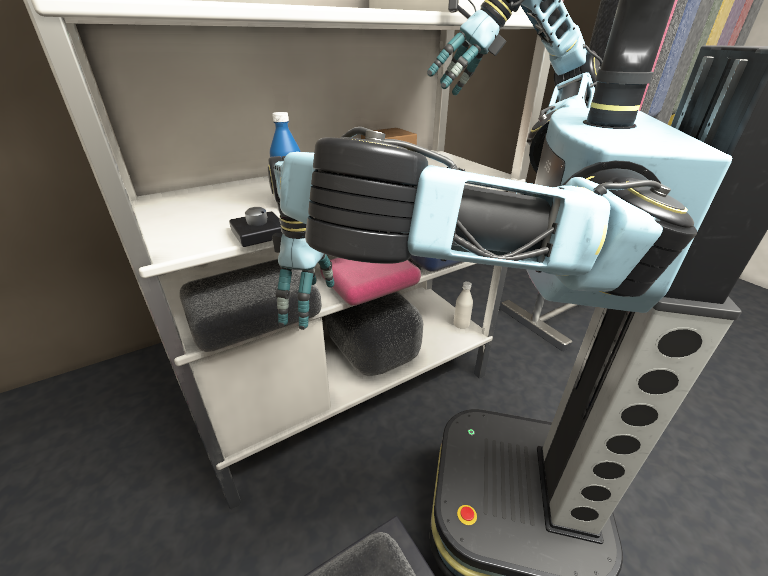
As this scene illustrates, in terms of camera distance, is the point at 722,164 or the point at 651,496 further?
the point at 651,496

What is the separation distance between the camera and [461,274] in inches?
93.75

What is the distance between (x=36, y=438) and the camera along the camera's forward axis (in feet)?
4.586

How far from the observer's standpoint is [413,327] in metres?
1.291

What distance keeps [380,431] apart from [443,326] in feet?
1.572

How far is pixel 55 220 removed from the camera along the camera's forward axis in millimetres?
1403

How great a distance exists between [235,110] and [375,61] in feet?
1.526

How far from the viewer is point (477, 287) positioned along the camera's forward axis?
2259 millimetres

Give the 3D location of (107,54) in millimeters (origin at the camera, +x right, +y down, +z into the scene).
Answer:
(-630, -532, 879)

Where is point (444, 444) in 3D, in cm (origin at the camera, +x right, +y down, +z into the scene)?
(17.5, 45.1, 111.2)

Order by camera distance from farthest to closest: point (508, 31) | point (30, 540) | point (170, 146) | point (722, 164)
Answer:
point (508, 31), point (30, 540), point (170, 146), point (722, 164)

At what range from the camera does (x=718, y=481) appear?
4.195ft

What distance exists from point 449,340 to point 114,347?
58.44 inches

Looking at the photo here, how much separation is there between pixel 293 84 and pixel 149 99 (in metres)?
0.377

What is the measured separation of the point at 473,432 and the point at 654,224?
37.14 inches

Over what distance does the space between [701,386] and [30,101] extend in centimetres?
269.4

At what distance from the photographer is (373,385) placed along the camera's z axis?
51.70 inches

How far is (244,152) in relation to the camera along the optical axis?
1.132m

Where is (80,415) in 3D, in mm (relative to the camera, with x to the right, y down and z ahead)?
(-1168, 491, 1483)

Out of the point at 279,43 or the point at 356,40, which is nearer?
the point at 279,43

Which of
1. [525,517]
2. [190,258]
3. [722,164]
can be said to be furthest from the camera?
[525,517]

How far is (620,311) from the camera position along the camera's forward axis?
2.259 ft

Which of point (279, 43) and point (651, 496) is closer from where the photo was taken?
point (279, 43)
